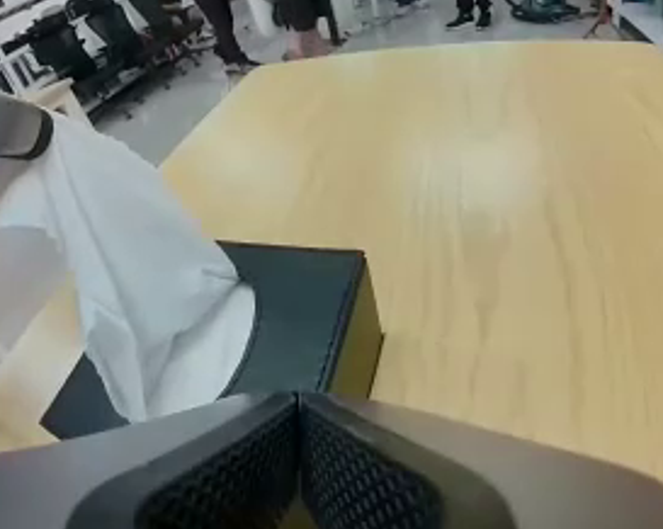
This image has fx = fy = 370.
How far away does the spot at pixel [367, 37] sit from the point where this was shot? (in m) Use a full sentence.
The camera is separated from the spot at pixel [367, 37] by 2.842 metres.
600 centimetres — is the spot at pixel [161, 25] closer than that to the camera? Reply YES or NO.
YES.
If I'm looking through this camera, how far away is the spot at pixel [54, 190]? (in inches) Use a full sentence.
Measured from the camera, the spot at pixel [54, 190] is 4.8 inches away.
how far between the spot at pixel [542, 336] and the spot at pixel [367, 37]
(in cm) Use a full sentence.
The segment joining the spot at pixel [542, 336] and the spot at pixel [367, 37] has a length of 335.2 centimetres.
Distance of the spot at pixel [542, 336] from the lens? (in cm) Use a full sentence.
The distance from the camera to the spot at pixel [542, 336] is 18.0 centimetres.
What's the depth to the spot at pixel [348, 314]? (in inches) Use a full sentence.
From the lens, the spot at pixel [348, 314] is about 5.2 inches away.
